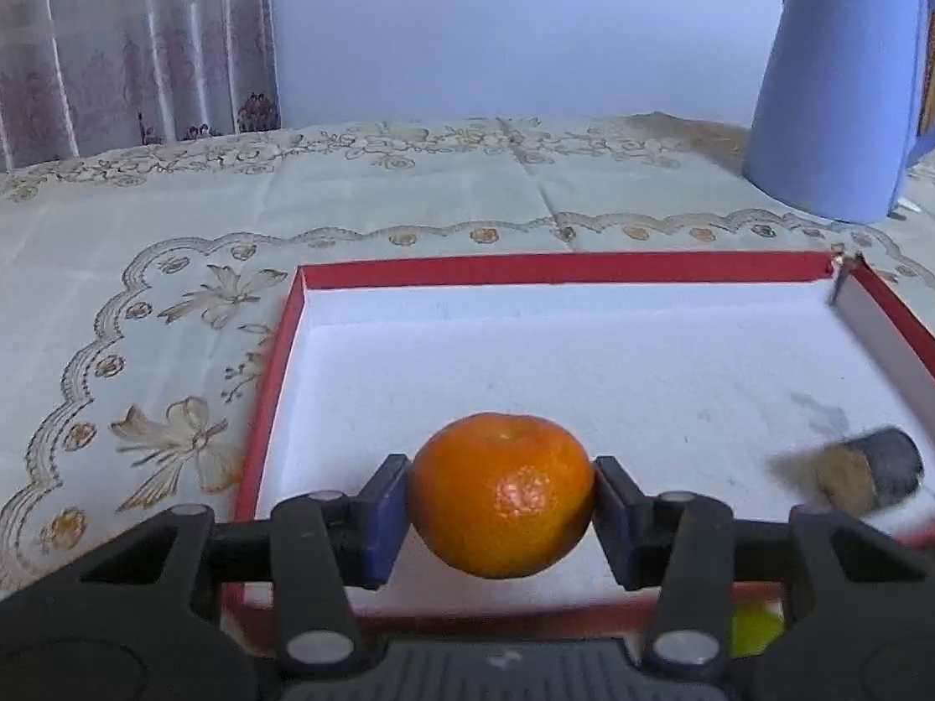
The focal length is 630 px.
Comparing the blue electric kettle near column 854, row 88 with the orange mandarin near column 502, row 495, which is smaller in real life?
The orange mandarin.
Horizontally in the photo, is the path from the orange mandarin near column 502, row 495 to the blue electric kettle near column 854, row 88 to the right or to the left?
Right.
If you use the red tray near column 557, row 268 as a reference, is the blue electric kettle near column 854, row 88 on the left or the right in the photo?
Right.
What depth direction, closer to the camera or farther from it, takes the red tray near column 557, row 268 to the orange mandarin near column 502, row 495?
Closer.
